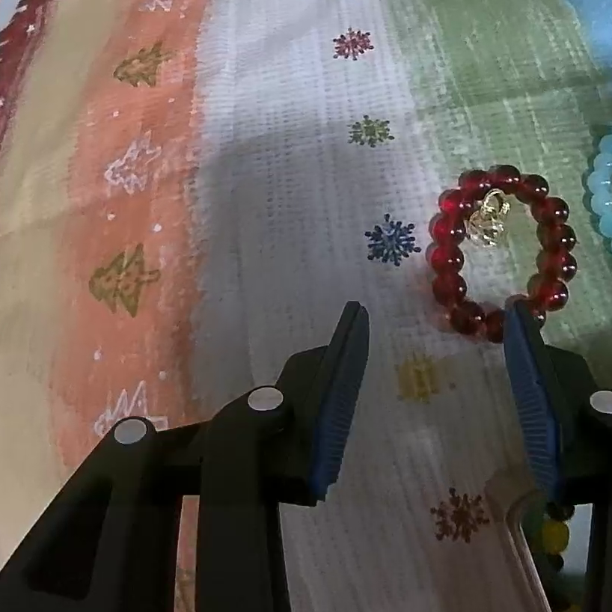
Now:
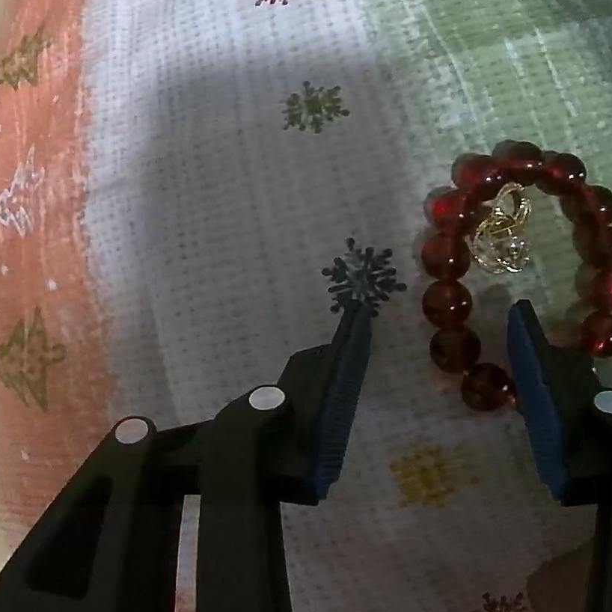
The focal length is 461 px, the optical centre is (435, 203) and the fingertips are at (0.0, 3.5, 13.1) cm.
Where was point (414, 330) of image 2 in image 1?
[423, 276]
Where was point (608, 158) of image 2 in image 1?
[568, 183]
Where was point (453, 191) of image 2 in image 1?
[458, 191]
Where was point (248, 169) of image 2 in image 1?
[322, 165]
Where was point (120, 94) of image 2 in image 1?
[228, 105]
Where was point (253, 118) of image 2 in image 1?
[328, 134]
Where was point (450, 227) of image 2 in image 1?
[453, 213]
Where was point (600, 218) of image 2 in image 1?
[556, 218]
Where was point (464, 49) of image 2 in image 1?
[475, 103]
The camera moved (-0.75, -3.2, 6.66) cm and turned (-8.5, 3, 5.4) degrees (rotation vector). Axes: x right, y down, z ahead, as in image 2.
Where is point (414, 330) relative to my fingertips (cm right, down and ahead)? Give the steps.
Same point in image 1: (423, 276)
Lens distortion: small
Corrected for the turn = (423, 276) rotated by (8.5, -3, -5.4) degrees = (403, 209)
Parallax in y = 209 - 330 = -121 px
Pixels from centre = 209 - 203 = 6 px
Depth = (focal length · move down - pixels from centre · move ahead) / parallax = (461 · (-3.2) - 6 · 6.66) / (-121) = (-1475.2 - 39.96) / (-121) = -1515.16 / (-121) = 12.5 cm
Right of the camera = (x - centre x) · depth / focal length = (414 - 435) · 12.5 / 461 = -0.6 cm
Down from the camera = (y - centre y) · depth / focal length = (330 - 203) · 12.5 / 461 = 3.4 cm
Offset = (right, down, depth) - fingertips = (-0.6, 3.4, 12.5) - (0.0, 3.5, 13.1) = (-0.6, -0.1, -0.6) cm
Between the fingers? yes
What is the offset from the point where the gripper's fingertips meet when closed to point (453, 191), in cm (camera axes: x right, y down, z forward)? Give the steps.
Same point in image 1: (458, 191)
Lens distortion: small
Corrected for the turn = (458, 191) rotated by (8.5, -3, -5.4) degrees = (429, 121)
Parallax in y = 121 - 191 = -70 px
Pixels from centre = 121 - 203 = -82 px
Depth = (focal length · move down - pixels from centre · move ahead) / parallax = (461 · (-3.2) - (-82) · 6.66) / (-70) = (-1475.2 - (-546.12)) / (-70) = -929.08 / (-70) = 13.3 cm
Right of the camera = (x - centre x) · depth / focal length = (453 - 435) · 13.3 / 461 = 0.5 cm
Down from the camera = (y - centre y) · depth / focal length = (191 - 203) · 13.3 / 461 = -0.3 cm
Offset = (right, down, depth) - fingertips = (0.5, -0.3, 13.3) - (0.0, 3.5, 13.1) = (0.5, -3.8, 0.2) cm
Between the fingers? no
